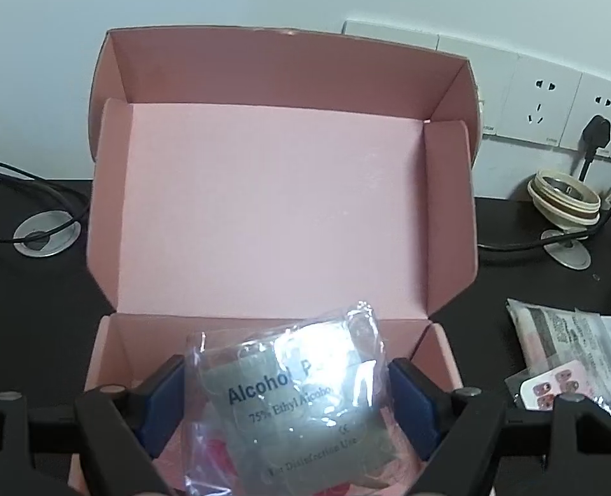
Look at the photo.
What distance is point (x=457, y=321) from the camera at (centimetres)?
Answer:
Roughly 33.6 cm.
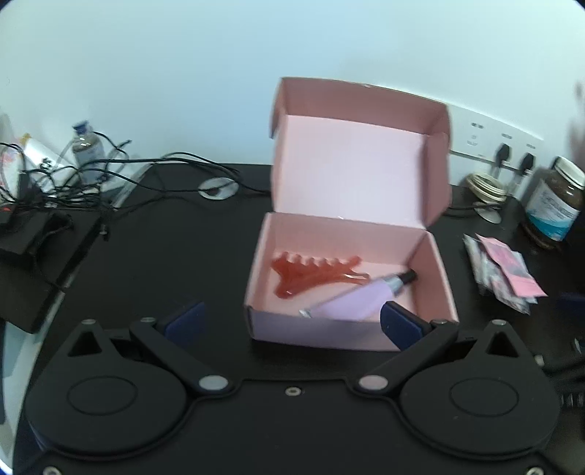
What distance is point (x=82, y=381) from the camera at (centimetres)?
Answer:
Roughly 4.8 cm.
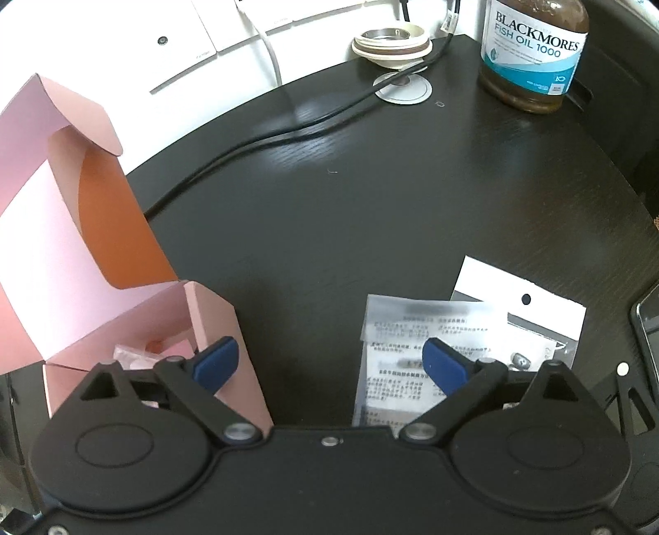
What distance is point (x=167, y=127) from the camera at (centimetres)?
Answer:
Roughly 29.5 cm.
